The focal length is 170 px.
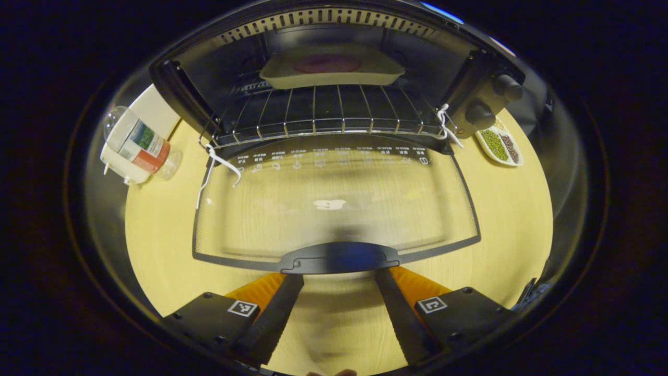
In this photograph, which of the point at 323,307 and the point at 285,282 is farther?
the point at 323,307

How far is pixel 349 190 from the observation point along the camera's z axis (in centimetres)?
17.2

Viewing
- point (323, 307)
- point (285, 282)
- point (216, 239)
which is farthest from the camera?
point (216, 239)

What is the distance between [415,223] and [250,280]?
0.191 m

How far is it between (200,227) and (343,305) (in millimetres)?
197

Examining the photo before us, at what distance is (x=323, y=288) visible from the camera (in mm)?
137

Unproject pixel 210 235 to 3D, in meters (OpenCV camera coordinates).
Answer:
(-0.149, 0.059, 0.154)

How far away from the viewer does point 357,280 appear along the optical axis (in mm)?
140

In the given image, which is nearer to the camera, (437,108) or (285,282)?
(285,282)

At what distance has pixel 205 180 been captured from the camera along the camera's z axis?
0.175 m

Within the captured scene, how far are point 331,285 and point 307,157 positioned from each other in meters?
0.156

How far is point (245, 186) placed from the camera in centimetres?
17.2

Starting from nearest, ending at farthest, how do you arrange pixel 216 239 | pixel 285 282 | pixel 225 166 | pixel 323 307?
pixel 285 282 < pixel 323 307 < pixel 216 239 < pixel 225 166

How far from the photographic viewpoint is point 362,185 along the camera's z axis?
174 millimetres

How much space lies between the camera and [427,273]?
5.51 inches

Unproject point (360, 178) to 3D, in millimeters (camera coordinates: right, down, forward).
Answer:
(29, -17, 176)

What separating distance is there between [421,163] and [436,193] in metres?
0.045

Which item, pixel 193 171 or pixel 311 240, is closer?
pixel 311 240

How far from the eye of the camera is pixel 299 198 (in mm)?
169

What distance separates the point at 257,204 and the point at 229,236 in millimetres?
55

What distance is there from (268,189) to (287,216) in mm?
41

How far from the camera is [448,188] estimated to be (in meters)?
0.174

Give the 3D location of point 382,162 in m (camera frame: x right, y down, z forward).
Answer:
(0.056, -0.038, 0.182)
